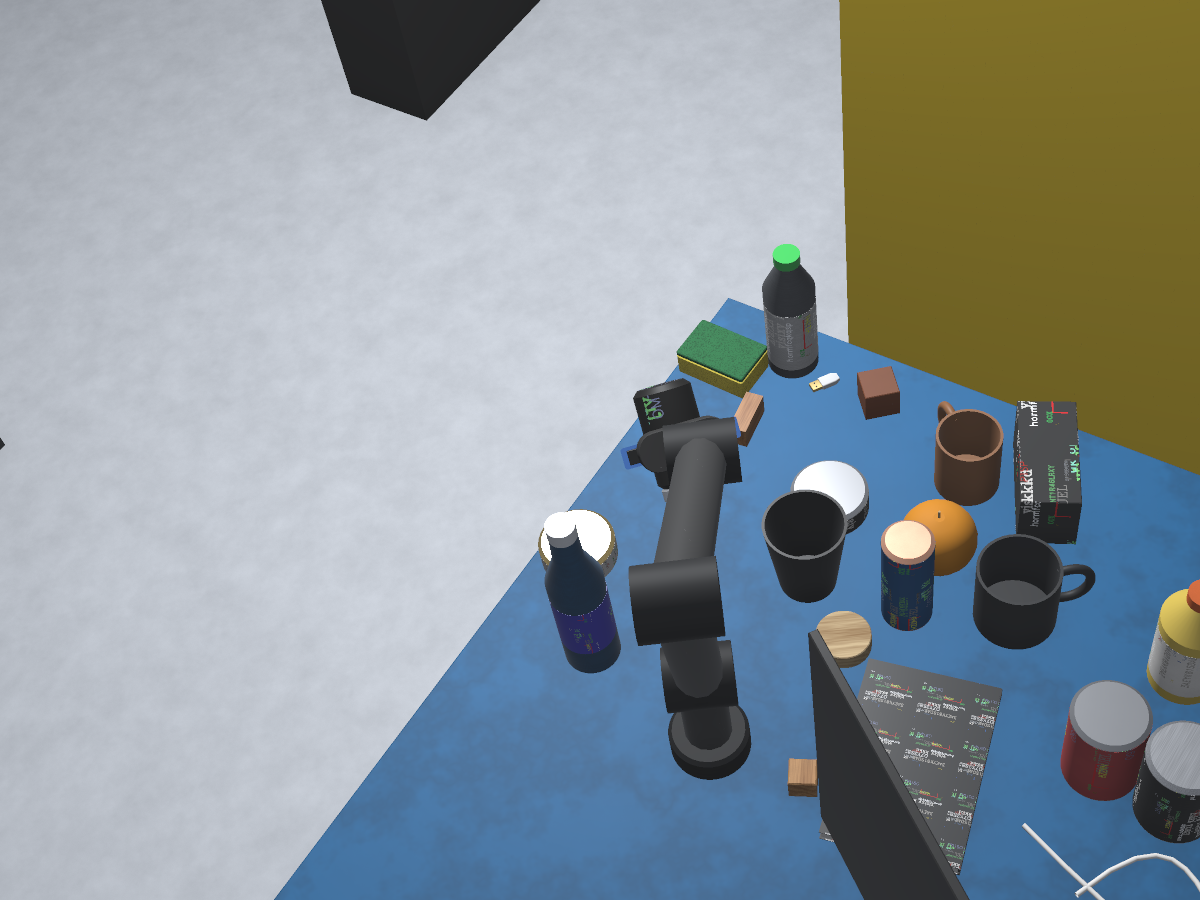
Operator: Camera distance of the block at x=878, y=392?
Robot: 6.2 ft.
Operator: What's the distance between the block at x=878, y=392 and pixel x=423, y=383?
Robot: 4.0 ft.
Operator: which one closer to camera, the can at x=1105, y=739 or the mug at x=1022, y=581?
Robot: The can.
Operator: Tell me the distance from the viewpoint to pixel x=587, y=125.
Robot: 10.8 ft.
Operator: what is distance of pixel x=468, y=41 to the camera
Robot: 11.0 ft.
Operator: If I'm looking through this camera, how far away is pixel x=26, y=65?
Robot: 12.0 ft.
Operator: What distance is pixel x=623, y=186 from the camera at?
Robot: 10.4 ft.
